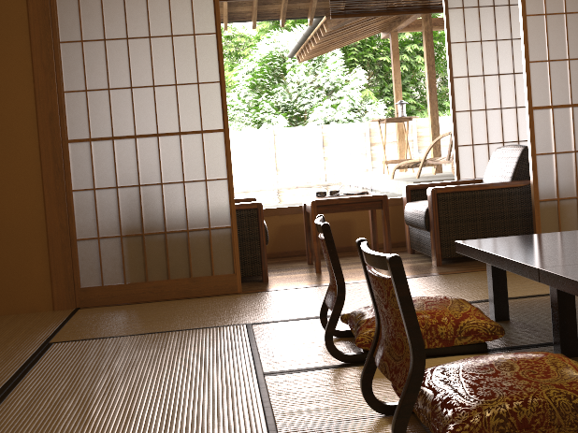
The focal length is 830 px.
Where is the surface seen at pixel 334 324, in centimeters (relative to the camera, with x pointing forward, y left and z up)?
(320, -17, -42)

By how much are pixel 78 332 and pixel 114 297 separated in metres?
0.79

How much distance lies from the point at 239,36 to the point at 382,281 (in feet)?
73.4

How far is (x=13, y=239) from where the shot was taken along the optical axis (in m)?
4.95

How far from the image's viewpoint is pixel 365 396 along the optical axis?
8.28 ft

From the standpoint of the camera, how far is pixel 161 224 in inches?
312

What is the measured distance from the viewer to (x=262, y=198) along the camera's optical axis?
9657 millimetres

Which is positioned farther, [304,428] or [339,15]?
[339,15]

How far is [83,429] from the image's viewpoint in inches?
105

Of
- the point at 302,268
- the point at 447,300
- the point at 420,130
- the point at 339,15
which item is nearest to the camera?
the point at 447,300

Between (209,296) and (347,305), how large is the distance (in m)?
1.01

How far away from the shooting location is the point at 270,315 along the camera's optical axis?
14.1 ft

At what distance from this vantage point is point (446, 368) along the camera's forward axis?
245cm

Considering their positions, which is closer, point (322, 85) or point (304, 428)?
point (304, 428)

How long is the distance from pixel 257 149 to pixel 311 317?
8806 millimetres

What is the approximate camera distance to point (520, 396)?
2124 millimetres

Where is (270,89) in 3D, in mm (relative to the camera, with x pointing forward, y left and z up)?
(17353, 382, 2675)

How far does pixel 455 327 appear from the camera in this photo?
10.4 ft

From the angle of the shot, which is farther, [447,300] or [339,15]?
[339,15]

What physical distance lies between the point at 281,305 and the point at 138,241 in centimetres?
366

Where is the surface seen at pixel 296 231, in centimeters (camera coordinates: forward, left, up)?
(680, -6, -12)

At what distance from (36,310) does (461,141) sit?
27.1 feet

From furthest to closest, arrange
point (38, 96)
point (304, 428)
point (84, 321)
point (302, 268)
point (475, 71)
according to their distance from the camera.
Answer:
point (475, 71) → point (302, 268) → point (38, 96) → point (84, 321) → point (304, 428)
